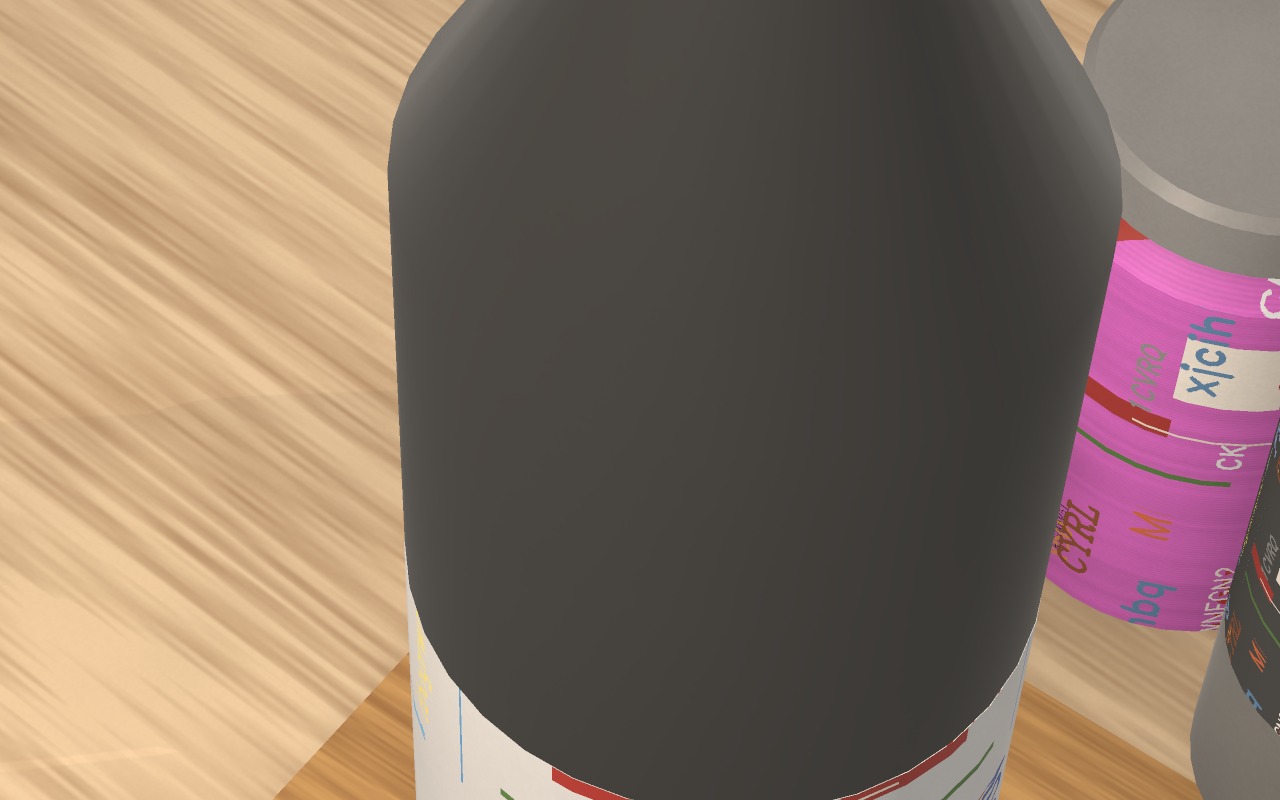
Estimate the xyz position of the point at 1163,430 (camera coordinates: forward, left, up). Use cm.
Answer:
(60.4, -9.1, -0.5)

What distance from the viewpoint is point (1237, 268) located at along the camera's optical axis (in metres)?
0.57

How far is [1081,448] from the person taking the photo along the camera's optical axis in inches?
24.48

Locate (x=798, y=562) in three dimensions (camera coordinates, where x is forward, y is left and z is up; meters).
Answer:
(0.404, -0.019, -0.019)

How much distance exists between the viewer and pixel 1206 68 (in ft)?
1.91

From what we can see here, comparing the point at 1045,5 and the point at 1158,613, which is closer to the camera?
the point at 1158,613

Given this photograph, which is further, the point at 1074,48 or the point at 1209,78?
the point at 1074,48

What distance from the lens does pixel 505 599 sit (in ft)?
1.41

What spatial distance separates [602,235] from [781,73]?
0.03 metres

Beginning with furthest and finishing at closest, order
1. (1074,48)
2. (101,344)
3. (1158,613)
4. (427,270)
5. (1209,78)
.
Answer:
(1074,48), (101,344), (1158,613), (1209,78), (427,270)

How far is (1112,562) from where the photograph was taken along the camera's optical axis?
0.64 meters

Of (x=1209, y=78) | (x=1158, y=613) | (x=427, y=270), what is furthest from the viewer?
(x=1158, y=613)

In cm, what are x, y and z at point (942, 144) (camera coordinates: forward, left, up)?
(37.8, -3.3, 2.8)

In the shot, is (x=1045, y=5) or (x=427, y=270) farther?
(x=1045, y=5)

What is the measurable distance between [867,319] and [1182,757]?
279 millimetres

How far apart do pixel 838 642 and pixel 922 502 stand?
27 millimetres

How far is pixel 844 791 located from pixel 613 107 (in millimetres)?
115

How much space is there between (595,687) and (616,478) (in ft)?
0.15

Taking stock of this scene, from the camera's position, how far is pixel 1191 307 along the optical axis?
577 millimetres

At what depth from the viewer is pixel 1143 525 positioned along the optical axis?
0.63 metres

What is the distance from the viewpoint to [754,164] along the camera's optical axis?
14.68 inches

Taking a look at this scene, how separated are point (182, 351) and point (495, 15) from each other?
0.31 meters

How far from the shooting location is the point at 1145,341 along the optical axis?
0.59 meters
